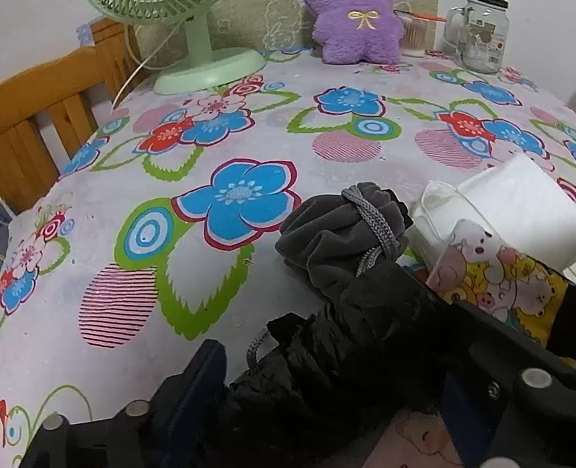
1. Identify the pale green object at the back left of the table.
It looks like a small fan on a stand.
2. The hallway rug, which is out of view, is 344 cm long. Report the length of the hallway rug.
The hallway rug is 344 cm long.
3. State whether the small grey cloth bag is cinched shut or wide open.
Cinched shut.
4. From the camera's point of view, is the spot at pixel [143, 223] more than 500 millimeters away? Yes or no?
no
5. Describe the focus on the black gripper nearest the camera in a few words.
Blurry and out of focus.
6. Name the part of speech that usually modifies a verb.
An adverb.
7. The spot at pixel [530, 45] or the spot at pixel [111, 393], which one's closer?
I'd say the spot at pixel [111, 393].
